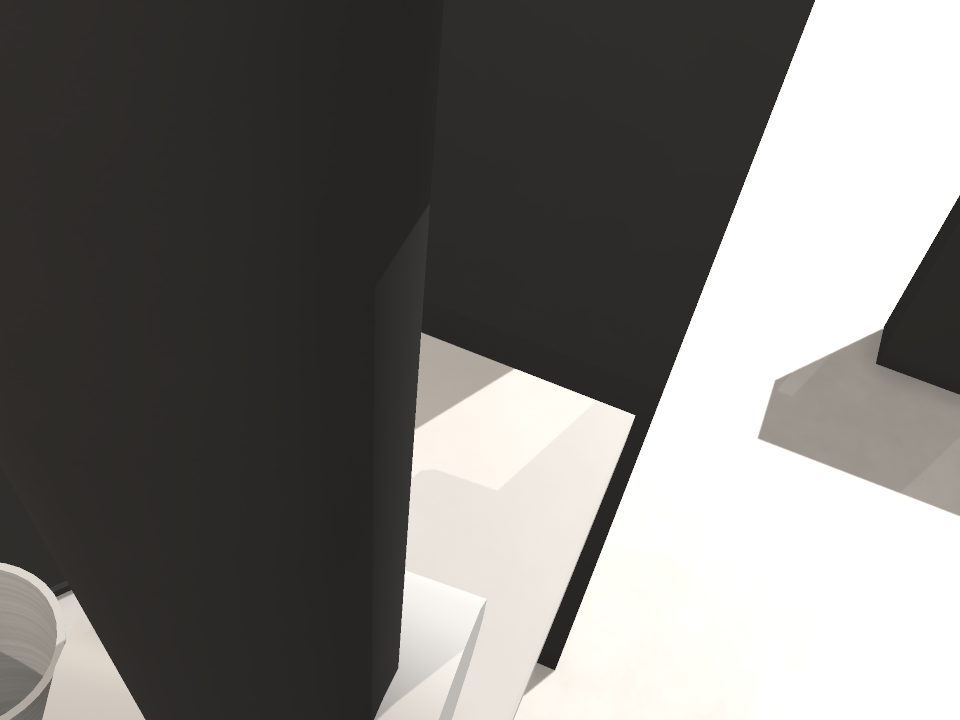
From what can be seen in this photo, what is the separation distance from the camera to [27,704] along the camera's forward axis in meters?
0.40

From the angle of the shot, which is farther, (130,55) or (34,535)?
(34,535)

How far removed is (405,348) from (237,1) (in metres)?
0.09

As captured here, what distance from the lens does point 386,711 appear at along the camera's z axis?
340 millimetres

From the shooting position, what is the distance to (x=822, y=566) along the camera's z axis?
1404 mm

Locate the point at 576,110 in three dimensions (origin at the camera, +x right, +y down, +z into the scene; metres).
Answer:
(0.063, -0.164, 0.757)

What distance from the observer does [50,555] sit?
558 millimetres

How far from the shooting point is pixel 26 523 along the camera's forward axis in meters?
0.57

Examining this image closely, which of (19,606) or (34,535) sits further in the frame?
(34,535)

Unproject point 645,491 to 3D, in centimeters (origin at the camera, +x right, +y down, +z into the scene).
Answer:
(20.8, 16.5, 144.4)

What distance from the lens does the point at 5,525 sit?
1.856 ft

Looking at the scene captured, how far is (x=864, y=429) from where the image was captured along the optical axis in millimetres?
1560

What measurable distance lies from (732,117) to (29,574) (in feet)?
1.61

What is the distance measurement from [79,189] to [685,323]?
29.72 inches

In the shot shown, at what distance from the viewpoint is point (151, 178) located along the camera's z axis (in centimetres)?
11.9

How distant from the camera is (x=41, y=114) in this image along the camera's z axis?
0.356 ft

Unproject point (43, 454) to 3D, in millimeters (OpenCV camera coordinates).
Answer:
(-65, 14, 171)

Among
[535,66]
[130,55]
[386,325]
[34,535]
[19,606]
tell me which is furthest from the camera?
[535,66]

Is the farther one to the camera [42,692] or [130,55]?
[42,692]

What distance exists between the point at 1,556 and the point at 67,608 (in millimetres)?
41

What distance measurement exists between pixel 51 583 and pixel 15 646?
81 mm

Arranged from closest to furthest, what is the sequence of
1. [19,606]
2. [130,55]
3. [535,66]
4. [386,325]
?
[130,55] → [386,325] → [19,606] → [535,66]

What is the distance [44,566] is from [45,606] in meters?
0.13
